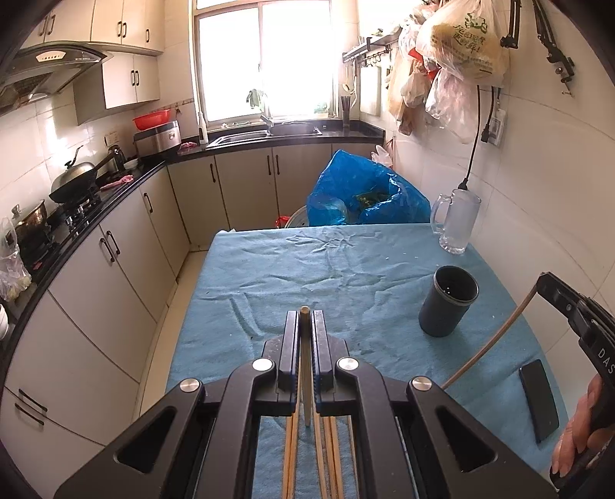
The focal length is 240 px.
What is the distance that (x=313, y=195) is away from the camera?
2.541ft

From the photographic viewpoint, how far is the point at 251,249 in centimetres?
55.9

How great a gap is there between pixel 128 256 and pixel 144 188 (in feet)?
1.34

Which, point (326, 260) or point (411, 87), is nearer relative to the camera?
point (326, 260)

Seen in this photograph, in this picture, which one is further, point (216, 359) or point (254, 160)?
point (254, 160)

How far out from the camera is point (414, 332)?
0.36 metres

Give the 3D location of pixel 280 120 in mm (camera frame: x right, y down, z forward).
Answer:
(-204, -1109, 1683)

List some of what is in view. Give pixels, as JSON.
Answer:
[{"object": "sink", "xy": [265, 133]}]

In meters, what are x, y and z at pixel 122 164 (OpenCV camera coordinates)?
(-1.297, -0.660, 1.209)

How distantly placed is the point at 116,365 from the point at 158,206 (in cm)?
96.9

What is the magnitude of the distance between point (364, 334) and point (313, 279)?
159mm

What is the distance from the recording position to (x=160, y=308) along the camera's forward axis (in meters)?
1.22

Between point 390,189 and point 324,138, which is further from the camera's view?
point 324,138

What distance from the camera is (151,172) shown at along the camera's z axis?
112.6 centimetres

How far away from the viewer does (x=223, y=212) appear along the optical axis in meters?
1.59

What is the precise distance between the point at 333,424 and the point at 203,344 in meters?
0.24

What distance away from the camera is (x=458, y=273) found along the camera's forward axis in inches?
13.33

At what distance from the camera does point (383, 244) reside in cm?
56.2
